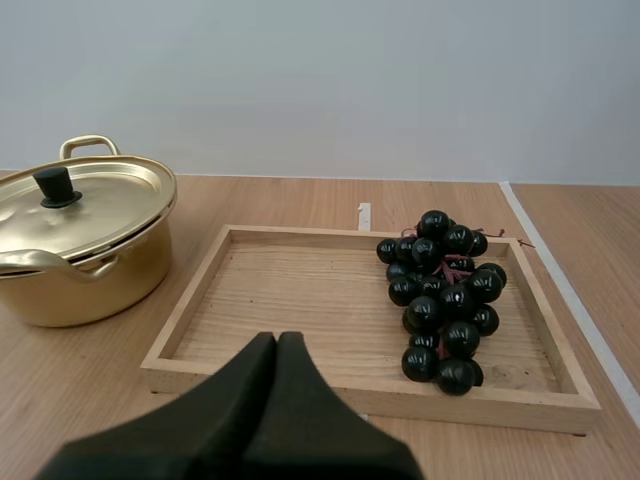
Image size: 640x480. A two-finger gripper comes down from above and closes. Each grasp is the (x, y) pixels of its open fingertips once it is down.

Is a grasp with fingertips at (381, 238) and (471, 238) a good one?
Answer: No

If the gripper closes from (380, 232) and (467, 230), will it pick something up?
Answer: No

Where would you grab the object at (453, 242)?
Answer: [[377, 297], [505, 313]]

